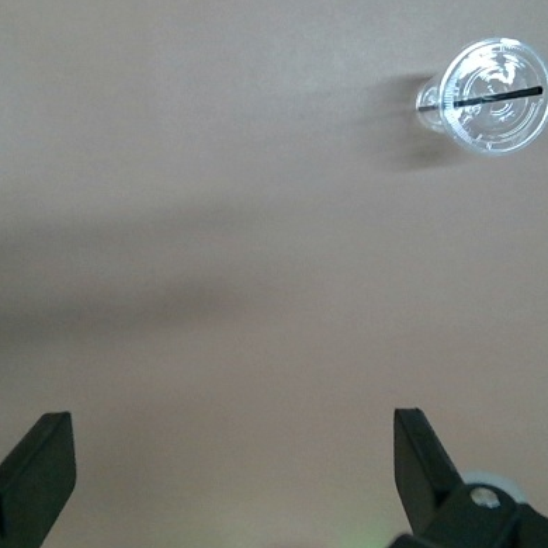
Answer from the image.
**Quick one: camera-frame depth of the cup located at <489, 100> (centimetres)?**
Maybe 46.0cm.

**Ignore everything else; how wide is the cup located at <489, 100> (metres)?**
It's about 0.097m across.

